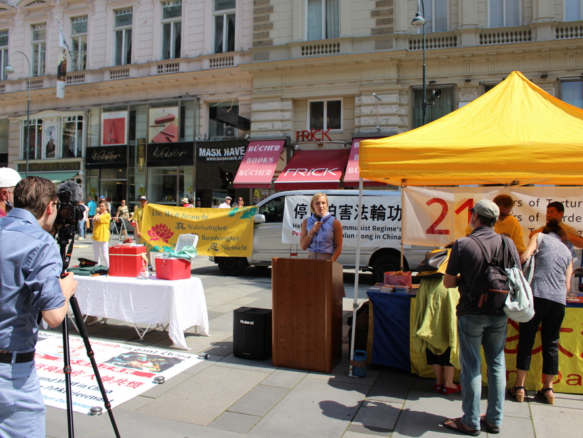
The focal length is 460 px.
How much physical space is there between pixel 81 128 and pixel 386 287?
22.2 m

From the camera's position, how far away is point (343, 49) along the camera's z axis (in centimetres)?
1807

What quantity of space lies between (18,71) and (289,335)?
85.1ft

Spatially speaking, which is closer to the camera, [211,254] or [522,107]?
[522,107]

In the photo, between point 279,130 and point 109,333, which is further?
point 279,130

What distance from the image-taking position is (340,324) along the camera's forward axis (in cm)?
540

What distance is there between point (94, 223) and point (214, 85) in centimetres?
1162

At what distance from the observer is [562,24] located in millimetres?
15988

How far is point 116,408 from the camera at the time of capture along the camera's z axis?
4.14 meters

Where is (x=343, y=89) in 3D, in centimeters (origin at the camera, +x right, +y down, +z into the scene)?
(204, -503, 1812)

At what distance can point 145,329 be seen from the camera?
634cm

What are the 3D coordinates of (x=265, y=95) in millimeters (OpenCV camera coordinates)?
(-1079, -5062, 19082)

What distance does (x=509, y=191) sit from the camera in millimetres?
6808

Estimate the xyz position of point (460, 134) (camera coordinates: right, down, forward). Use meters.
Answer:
(1.80, -0.91, 5.00)

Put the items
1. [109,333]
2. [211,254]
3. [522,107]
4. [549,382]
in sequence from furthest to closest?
[211,254], [109,333], [522,107], [549,382]

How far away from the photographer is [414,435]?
3735 millimetres

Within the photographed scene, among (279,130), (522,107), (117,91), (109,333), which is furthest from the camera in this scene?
(117,91)

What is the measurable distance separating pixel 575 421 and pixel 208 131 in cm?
1894

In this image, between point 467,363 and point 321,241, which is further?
point 321,241

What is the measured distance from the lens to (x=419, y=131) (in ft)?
17.3

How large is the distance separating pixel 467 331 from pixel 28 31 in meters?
27.9

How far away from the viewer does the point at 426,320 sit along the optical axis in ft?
14.8

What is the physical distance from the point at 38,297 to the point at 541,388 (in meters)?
4.57
